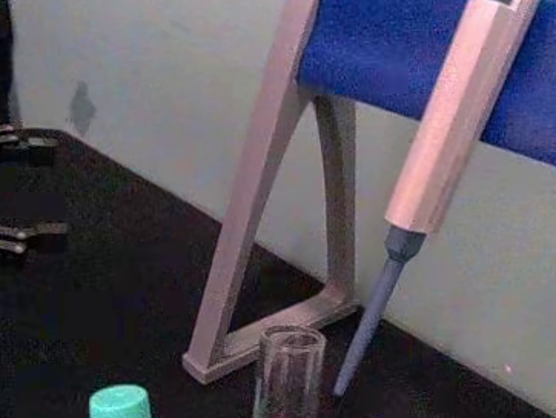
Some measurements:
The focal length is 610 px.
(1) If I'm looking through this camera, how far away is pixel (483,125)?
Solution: 0.273m.
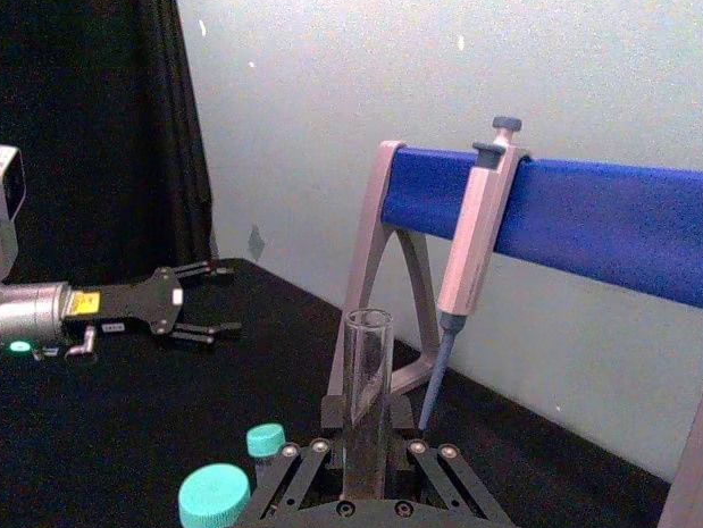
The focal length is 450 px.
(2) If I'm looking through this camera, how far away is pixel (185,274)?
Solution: 0.449m.
